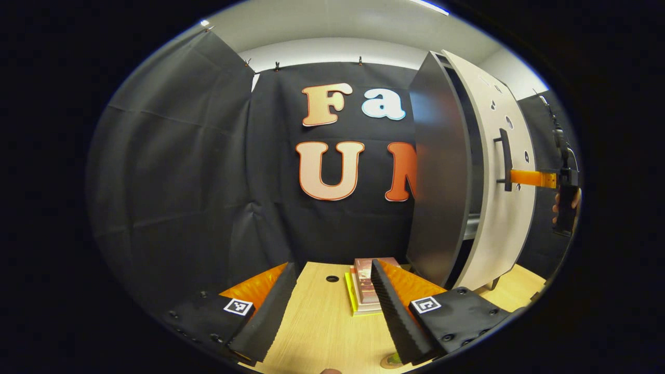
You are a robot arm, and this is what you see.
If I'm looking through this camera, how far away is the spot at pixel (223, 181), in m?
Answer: 0.594
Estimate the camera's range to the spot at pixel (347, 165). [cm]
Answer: 73.5
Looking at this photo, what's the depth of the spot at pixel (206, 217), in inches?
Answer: 19.2
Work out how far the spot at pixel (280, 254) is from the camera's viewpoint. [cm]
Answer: 82.2
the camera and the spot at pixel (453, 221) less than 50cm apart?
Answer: Yes.
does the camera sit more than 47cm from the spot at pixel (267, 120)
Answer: Yes.
